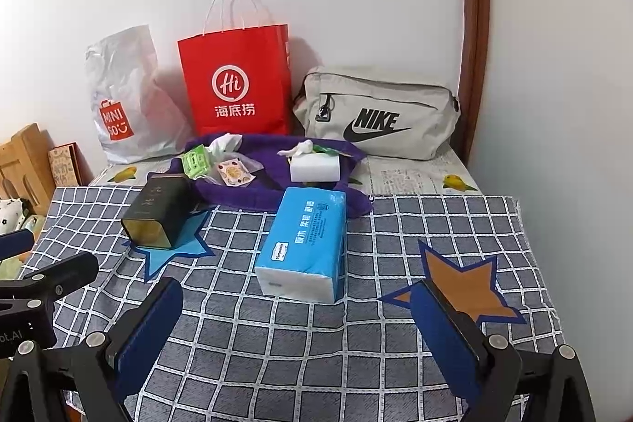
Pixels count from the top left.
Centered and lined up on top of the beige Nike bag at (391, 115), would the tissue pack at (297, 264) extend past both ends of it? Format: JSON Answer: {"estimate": "no"}
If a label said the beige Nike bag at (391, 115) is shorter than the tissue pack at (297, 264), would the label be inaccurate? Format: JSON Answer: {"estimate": "yes"}
